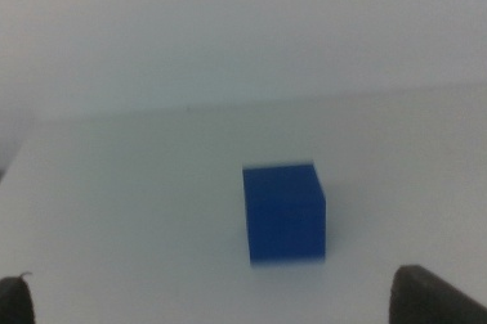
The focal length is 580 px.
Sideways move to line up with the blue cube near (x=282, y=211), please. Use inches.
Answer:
right: 2.1 inches
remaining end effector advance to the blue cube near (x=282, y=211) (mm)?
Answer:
around 235 millimeters
